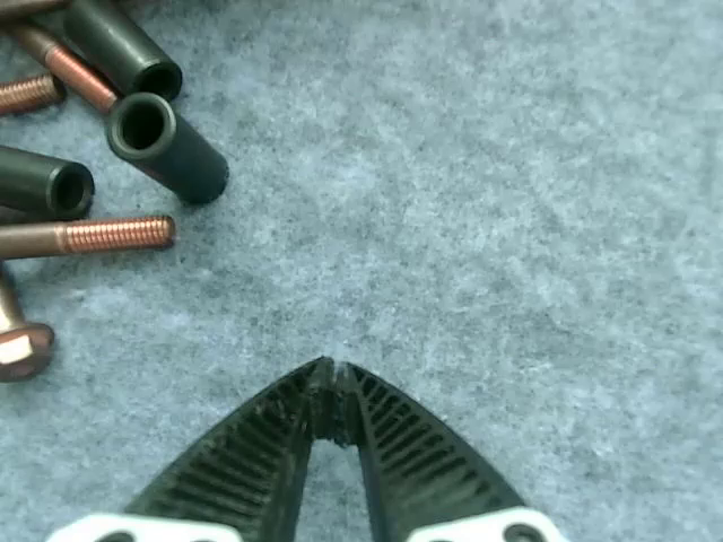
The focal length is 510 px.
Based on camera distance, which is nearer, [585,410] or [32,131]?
[585,410]

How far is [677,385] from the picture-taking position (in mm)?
130

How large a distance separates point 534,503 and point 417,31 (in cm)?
13.6

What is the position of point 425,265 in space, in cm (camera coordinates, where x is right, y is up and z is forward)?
(1.4, 0.2, 14.1)

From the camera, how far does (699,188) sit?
137 mm

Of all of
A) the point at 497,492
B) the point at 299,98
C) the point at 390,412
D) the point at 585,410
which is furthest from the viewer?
the point at 299,98

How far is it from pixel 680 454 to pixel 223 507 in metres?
0.111

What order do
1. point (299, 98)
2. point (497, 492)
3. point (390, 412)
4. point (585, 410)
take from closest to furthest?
point (497, 492)
point (390, 412)
point (585, 410)
point (299, 98)

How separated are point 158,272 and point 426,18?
110mm

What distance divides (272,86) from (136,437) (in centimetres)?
10.9

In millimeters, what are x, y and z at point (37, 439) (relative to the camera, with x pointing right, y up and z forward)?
(-96, -48, 144)

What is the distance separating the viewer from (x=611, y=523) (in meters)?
0.126

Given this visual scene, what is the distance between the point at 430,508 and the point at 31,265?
0.139 meters

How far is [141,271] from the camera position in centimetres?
15.0

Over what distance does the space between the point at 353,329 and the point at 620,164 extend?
8.6 cm

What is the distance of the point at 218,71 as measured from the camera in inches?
6.23

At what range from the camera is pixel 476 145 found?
14.5 cm

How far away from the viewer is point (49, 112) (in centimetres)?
16.2

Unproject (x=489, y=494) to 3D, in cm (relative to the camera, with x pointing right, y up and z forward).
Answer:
(1.9, -3.7, 8.5)

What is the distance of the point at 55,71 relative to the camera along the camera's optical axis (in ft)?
0.512

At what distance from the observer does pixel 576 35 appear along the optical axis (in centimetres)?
14.8

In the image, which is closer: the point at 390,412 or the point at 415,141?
the point at 390,412
